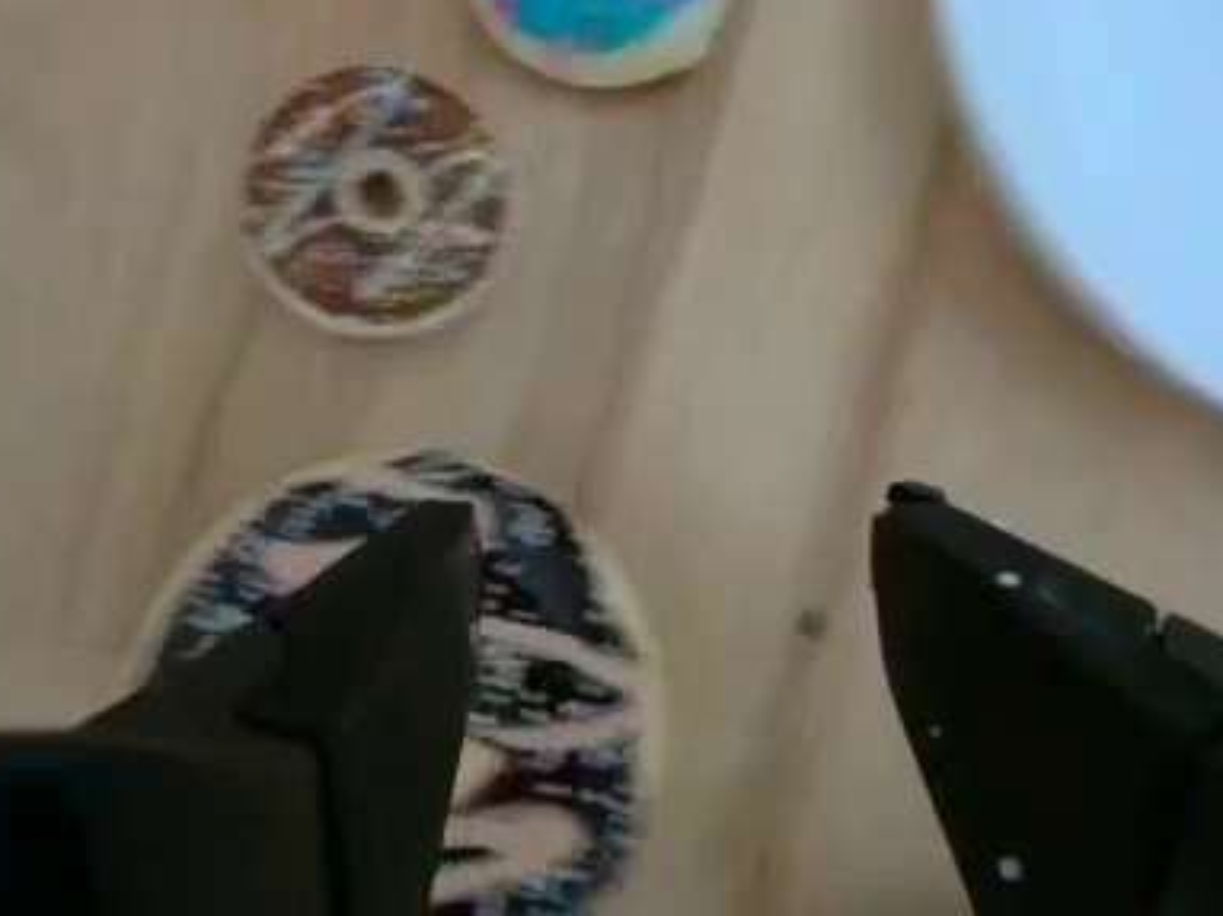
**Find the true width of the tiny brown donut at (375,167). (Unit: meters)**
0.044

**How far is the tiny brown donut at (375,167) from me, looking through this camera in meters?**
0.173

